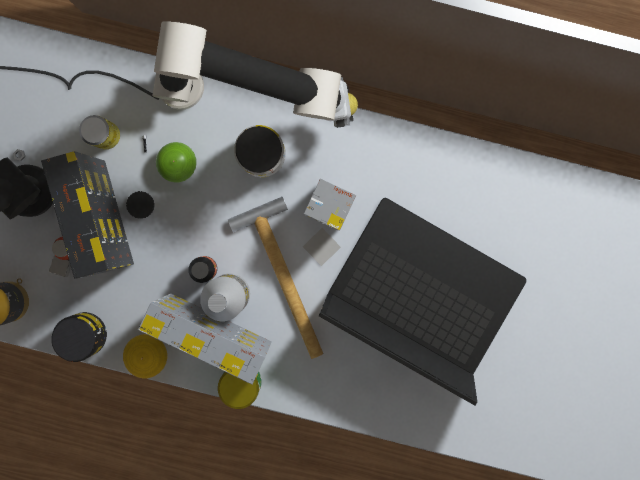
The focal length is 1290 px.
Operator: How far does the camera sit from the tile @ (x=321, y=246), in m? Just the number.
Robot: 2.40
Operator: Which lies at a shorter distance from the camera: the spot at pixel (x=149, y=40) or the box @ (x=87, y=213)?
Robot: box @ (x=87, y=213)
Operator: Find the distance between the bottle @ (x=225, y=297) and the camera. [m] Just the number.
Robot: 2.13
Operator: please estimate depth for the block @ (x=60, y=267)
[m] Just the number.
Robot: 2.37
